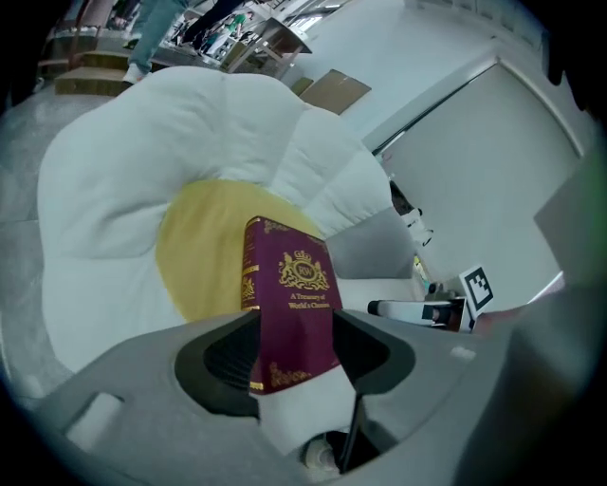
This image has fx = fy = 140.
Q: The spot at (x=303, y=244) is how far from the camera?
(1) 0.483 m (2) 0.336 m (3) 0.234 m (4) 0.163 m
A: 3
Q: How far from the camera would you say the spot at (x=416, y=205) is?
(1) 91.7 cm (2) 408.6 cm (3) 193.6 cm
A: 1
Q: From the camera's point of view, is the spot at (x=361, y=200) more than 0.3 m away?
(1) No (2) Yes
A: 2
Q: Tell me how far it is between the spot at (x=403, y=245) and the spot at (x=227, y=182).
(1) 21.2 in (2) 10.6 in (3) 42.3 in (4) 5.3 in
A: 1
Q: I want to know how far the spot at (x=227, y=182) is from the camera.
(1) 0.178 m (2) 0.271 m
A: 2
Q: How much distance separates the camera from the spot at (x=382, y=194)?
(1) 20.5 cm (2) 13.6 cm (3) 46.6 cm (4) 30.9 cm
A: 3
